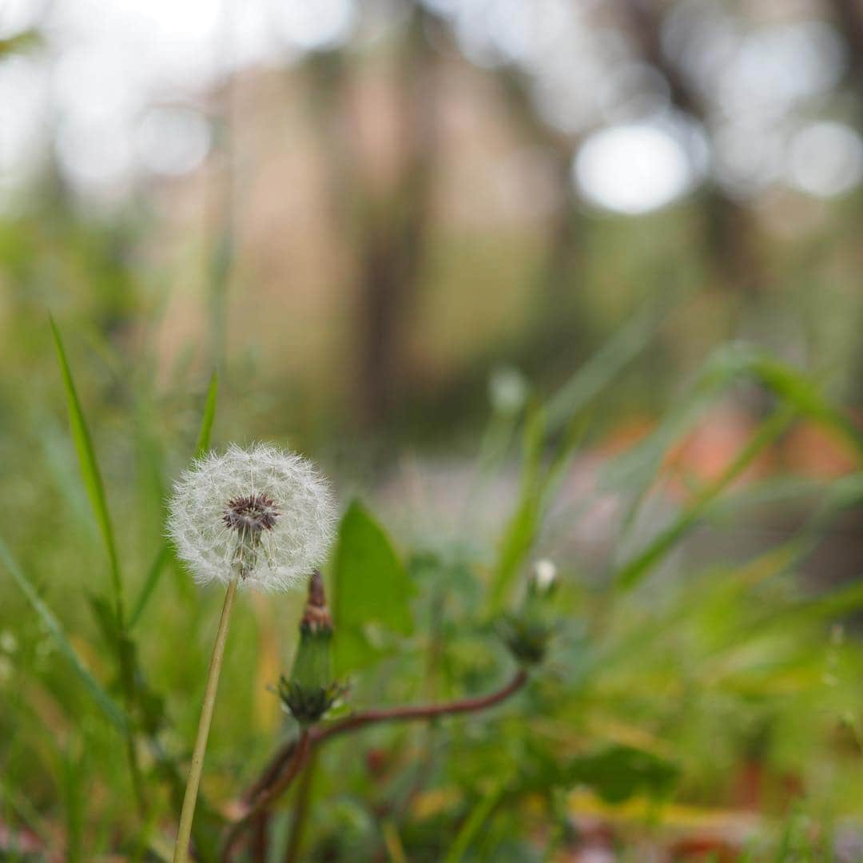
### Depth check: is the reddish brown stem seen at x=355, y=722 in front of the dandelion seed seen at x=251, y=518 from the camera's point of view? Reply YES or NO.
NO.

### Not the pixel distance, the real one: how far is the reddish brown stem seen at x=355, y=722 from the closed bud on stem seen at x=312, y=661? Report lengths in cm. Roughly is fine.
It comes to 6 cm.

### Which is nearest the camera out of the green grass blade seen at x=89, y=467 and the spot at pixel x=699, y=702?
Closer: the green grass blade seen at x=89, y=467

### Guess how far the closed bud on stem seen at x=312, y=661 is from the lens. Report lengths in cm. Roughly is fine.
Its depth is about 29 cm.

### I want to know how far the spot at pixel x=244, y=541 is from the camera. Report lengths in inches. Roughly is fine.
Depth: 11 in.

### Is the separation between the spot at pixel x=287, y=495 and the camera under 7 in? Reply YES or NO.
NO.

